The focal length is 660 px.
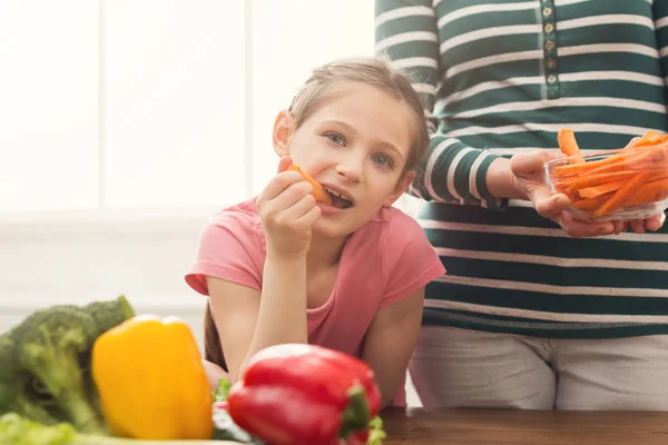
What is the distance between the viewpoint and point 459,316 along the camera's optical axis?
3.68 ft

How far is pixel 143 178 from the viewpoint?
6.64ft

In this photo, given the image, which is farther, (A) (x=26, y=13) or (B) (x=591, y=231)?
(A) (x=26, y=13)

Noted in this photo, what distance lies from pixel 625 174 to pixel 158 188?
153 cm

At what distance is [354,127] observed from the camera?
37.1 inches

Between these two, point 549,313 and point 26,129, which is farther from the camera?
point 26,129

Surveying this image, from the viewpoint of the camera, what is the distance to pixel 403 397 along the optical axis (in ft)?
3.87

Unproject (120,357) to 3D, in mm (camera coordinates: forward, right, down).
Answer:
(450, -145, 92)

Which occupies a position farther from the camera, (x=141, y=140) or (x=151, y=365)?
(x=141, y=140)

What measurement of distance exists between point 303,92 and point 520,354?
557mm

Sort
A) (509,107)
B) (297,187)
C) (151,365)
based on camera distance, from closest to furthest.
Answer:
(151,365)
(297,187)
(509,107)

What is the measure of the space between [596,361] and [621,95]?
0.43 m

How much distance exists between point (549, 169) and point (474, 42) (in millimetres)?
370

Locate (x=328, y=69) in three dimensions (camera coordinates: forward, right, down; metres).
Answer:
(1.07, -0.01, -0.25)

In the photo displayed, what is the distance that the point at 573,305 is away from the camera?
3.50 ft

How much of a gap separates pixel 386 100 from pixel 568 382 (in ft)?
1.80

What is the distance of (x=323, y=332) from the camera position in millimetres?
1019

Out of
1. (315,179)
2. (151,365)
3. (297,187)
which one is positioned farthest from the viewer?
(315,179)

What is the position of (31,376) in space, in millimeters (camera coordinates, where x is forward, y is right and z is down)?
(491, -225, 115)

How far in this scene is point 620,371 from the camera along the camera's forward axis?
1.06 meters

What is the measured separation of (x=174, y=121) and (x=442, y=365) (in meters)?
1.21

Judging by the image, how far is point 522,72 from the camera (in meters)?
1.10

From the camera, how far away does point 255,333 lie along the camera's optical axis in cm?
84
